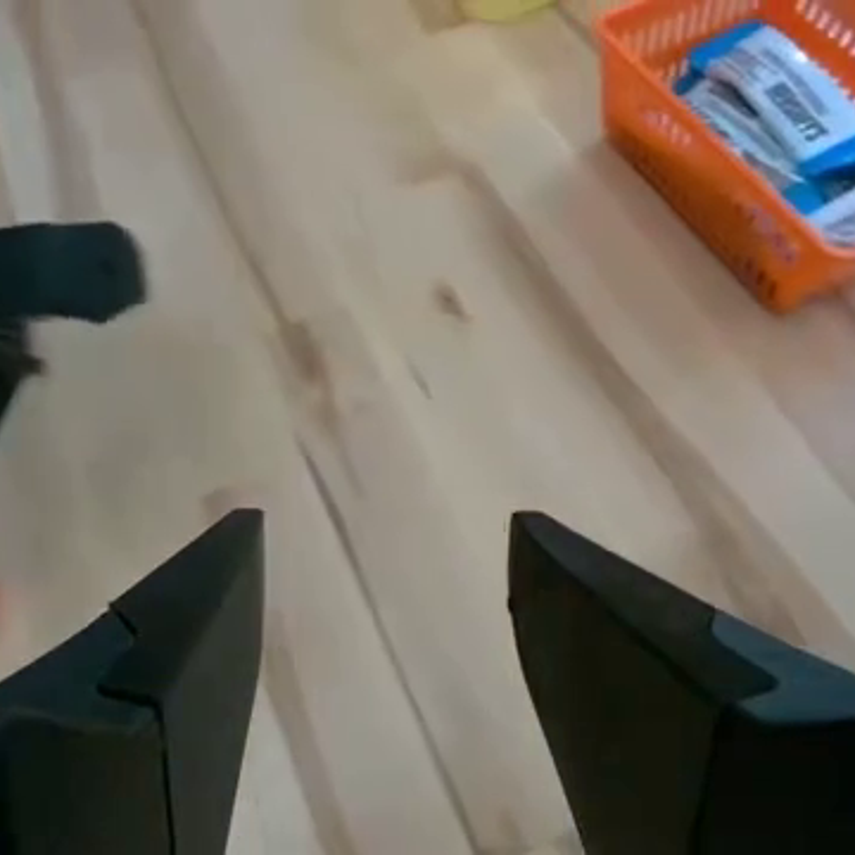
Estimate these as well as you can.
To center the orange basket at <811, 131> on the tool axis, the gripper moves 18 cm right and 6 cm up.
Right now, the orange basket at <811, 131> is 31 cm from the gripper tips.
